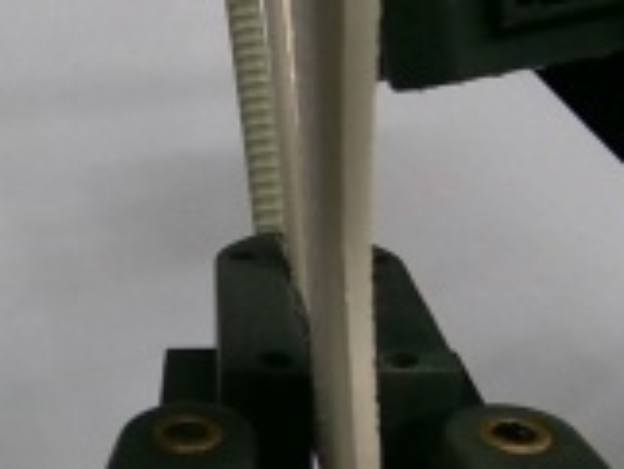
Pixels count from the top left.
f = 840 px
front-most of the spot at [32, 242], the spot at [602, 443]:
spot at [32, 242]
front-most of the spot at [319, 230], the spot at [439, 401]:
spot at [319, 230]
front-most of the spot at [63, 118], the spot at [319, 172]:
spot at [319, 172]
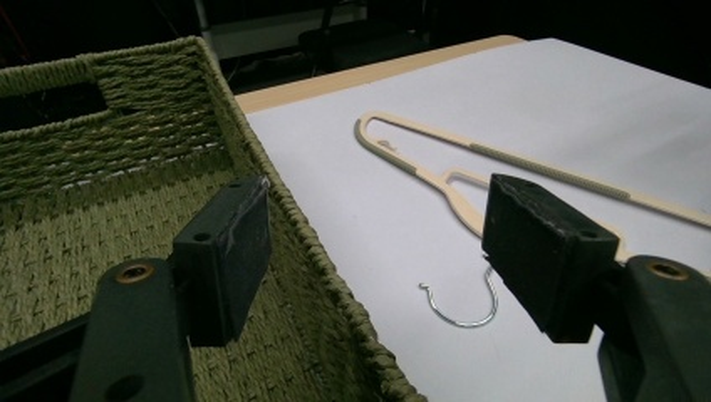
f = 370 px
front-most of the spot at [181, 32], the spot at [306, 22]:
spot at [181, 32]
front-most of the spot at [643, 101], the spot at [495, 314]:
spot at [495, 314]
front-most of the spot at [492, 349], the spot at [599, 195]:
spot at [492, 349]
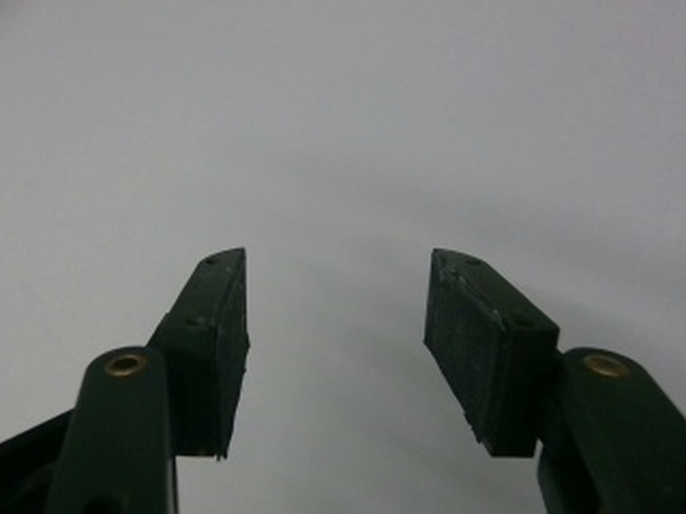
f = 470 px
front-most of the spot at [314, 448], the spot at [395, 168]:
spot at [314, 448]
front-most of the spot at [414, 108], the spot at [251, 39]:
spot at [414, 108]
front-most of the spot at [88, 174], the spot at [637, 127]:
spot at [637, 127]
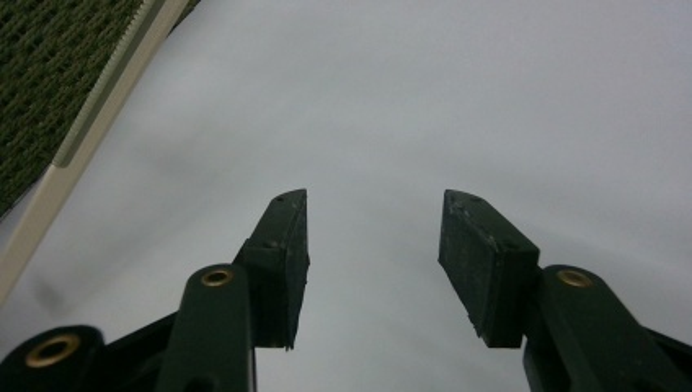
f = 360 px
front-most of the spot at [139, 221], the spot at [589, 330]:
spot at [589, 330]
front-most of the spot at [381, 335], the spot at [527, 263]:
spot at [527, 263]
front-most of the spot at [438, 149], the spot at [191, 103]:
spot at [438, 149]
